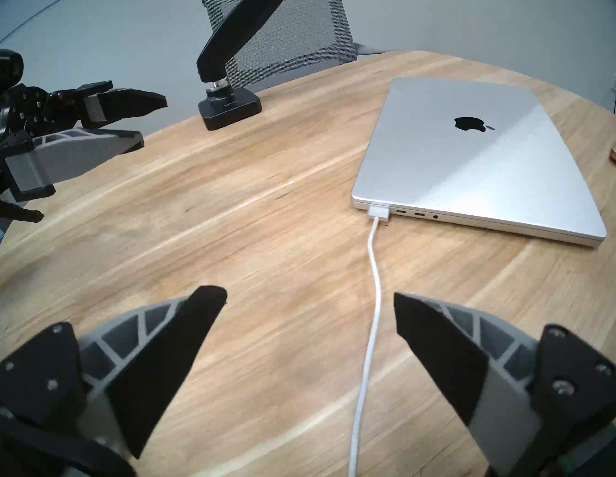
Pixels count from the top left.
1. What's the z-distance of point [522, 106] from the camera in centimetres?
The depth is 29.8 centimetres.
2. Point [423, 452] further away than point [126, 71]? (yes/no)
no
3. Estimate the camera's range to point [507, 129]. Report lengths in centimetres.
It's 26.7 centimetres away.
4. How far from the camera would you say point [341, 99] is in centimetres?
About 41.1 centimetres.
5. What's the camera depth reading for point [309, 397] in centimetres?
That's 15.0 centimetres.
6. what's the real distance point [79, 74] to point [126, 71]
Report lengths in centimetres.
It comes to 22.8 centimetres.
